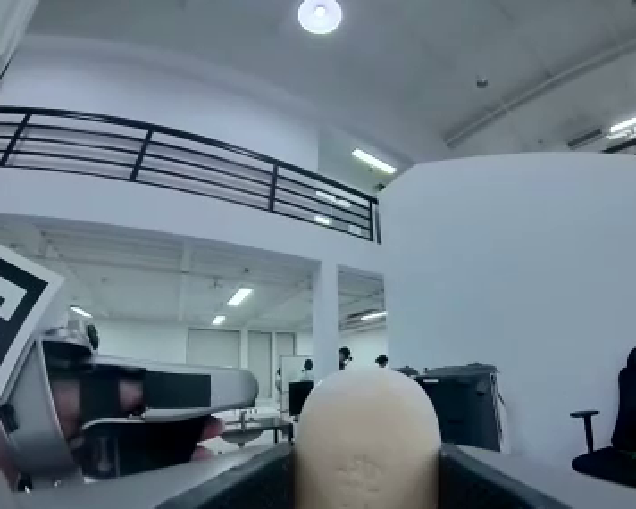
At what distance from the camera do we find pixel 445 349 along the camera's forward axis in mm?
2275

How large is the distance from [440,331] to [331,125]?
3.565 metres

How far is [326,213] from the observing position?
3598mm

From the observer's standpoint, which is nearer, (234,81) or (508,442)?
(508,442)

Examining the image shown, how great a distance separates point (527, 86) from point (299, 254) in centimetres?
556.5

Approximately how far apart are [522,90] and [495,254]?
4.692 metres

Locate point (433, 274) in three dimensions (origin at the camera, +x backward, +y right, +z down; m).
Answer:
(-2.664, 1.203, 0.181)

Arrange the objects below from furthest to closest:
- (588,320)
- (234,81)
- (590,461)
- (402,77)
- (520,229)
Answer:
(402,77) > (234,81) > (520,229) > (588,320) > (590,461)

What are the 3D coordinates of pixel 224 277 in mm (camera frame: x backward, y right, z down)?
(-3837, -1328, 300)

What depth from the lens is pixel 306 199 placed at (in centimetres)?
352.4

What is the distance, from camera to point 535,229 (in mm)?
1810

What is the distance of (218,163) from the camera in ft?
10.228

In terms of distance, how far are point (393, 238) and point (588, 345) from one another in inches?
96.52

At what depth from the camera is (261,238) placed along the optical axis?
281.9cm

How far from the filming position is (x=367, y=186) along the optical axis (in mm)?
6249

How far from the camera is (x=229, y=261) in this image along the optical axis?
3.409m

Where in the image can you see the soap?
[368,468]

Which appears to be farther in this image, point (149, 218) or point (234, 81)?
point (234, 81)
